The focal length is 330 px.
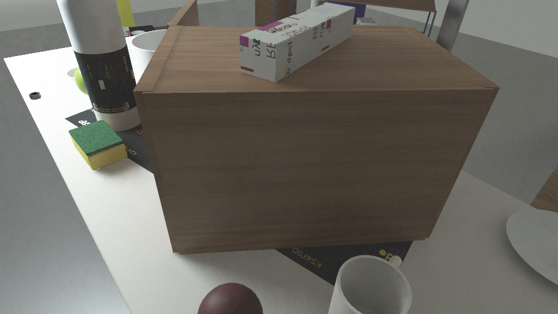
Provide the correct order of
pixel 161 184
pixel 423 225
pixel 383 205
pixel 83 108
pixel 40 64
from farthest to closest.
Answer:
pixel 40 64 → pixel 83 108 → pixel 423 225 → pixel 383 205 → pixel 161 184

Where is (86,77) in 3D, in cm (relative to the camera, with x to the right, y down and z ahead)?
(-34.5, -14.2, 59.5)

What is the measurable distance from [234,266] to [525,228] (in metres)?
0.418

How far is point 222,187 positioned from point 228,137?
67mm

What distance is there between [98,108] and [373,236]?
54.1 centimetres

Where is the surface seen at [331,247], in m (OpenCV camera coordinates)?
(0.071, 0.123, 0.451)

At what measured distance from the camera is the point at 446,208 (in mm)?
519

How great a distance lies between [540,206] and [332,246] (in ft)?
3.939

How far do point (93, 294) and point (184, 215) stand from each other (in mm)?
1177

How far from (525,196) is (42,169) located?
2.689 metres

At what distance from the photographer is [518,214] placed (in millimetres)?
495

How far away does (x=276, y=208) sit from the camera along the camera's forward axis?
39.9 centimetres

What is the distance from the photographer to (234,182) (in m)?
0.368

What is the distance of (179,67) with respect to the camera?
343 mm

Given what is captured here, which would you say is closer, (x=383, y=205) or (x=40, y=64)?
(x=383, y=205)

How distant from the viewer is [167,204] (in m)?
0.383

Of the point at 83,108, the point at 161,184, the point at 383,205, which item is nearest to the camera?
the point at 161,184

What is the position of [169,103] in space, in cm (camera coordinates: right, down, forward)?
(-10.0, -4.9, 30.3)

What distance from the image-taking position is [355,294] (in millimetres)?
372

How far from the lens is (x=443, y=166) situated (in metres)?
0.385

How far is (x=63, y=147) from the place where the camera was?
2.001 feet

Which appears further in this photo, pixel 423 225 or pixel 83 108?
pixel 83 108

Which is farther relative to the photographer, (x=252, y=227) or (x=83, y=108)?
(x=83, y=108)
